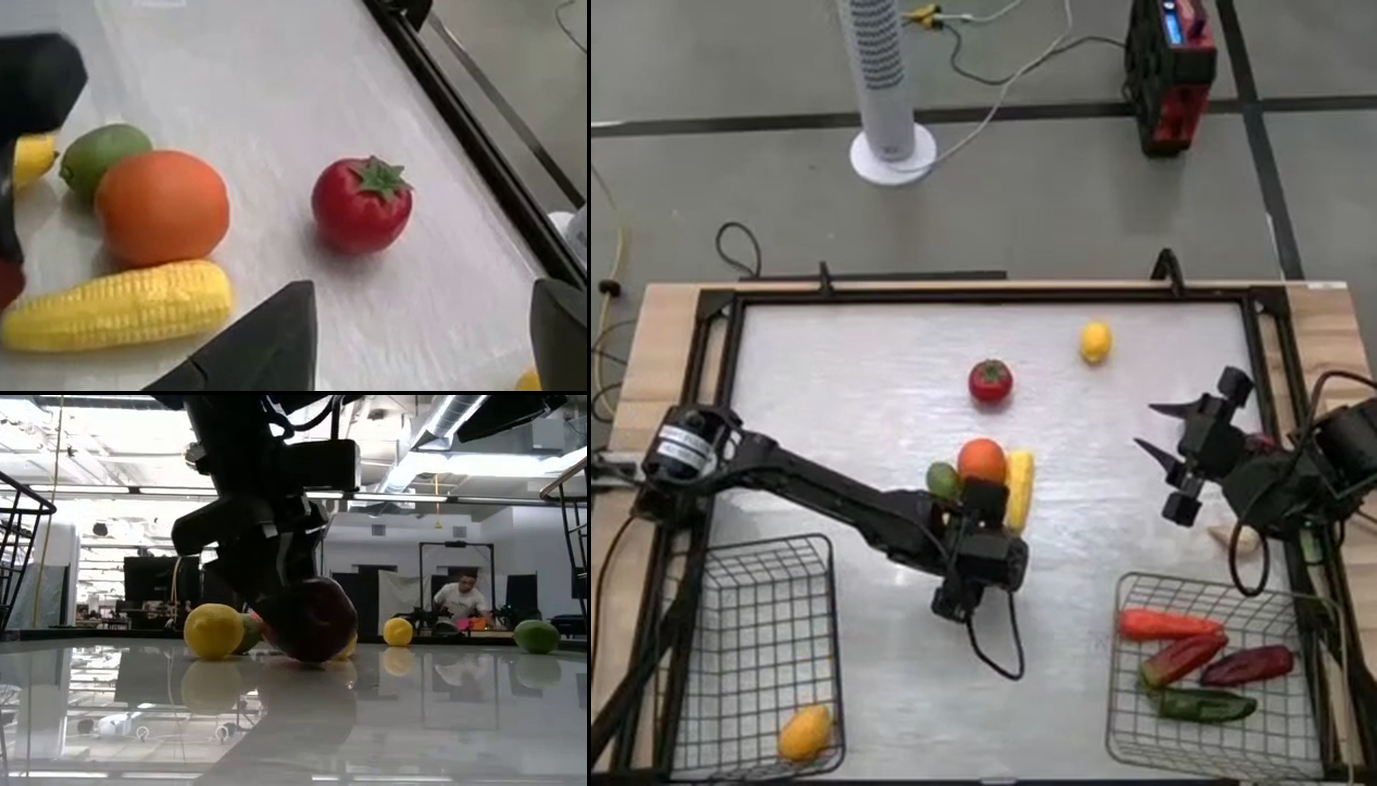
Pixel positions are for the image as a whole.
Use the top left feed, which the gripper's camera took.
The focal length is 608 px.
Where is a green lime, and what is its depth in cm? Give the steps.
Position in the image: (103, 159)
Endpoints: (66, 185), (134, 126)
Apparent size = sqrt((134 - 66)^2 + (185 - 126)^2) = 90 px
True size ≈ 5.5 cm
Depth = focal length * true size / apparent size = 608 * 5.5 / 90 = 37.2 cm
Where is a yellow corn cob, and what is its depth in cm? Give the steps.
Position in the image: (118, 308)
Endpoints: (108, 273), (121, 347)
Apparent size = sqrt((121 - 108)^2 + (347 - 273)^2) = 75 px
True size ≈ 4.0 cm
Depth = focal length * true size / apparent size = 608 * 4.0 / 75 = 32.4 cm
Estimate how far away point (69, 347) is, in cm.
31.7
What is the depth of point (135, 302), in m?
0.32
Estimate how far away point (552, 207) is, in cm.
207.2
